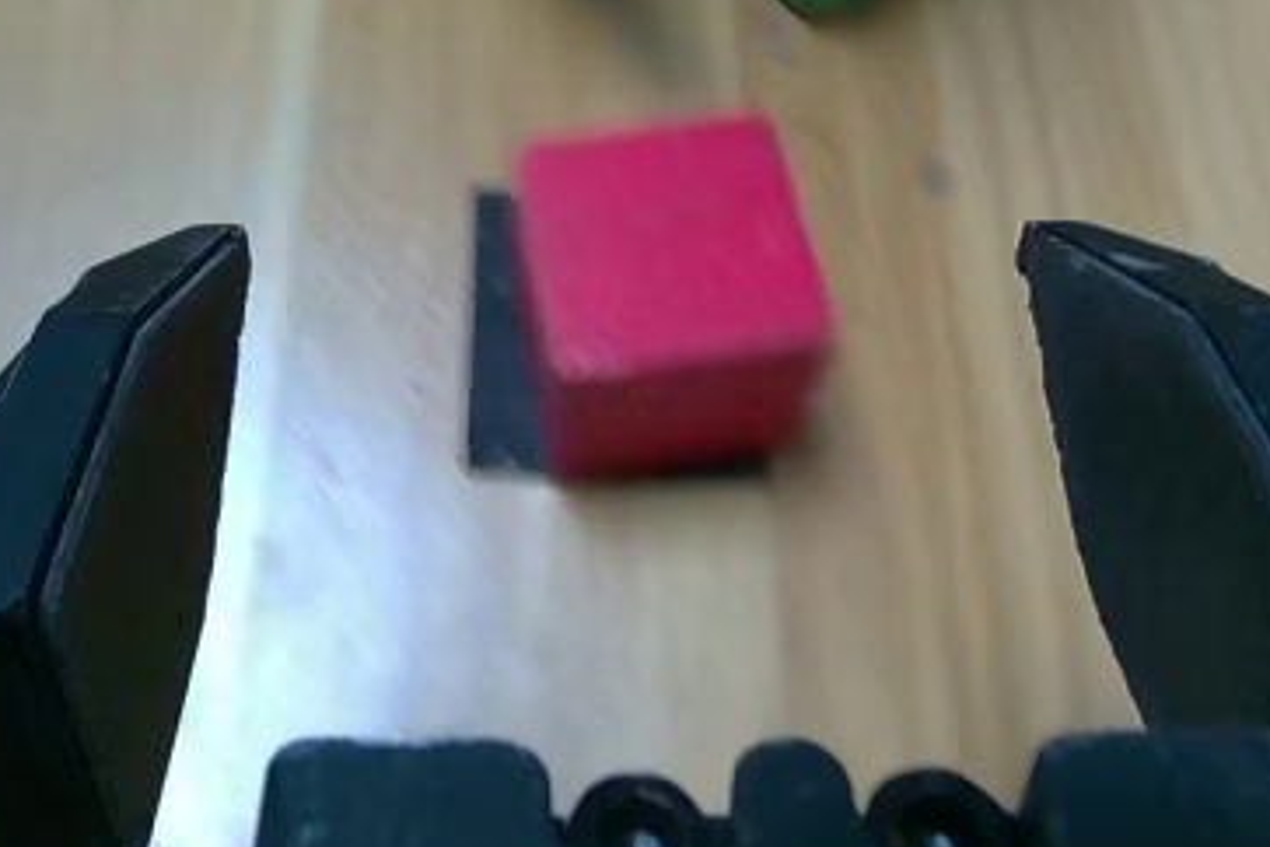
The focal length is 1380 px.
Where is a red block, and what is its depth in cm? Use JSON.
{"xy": [676, 299], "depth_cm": 19.6}
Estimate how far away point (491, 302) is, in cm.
23.8
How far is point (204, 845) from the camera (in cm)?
19.1
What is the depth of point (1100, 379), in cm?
10.5
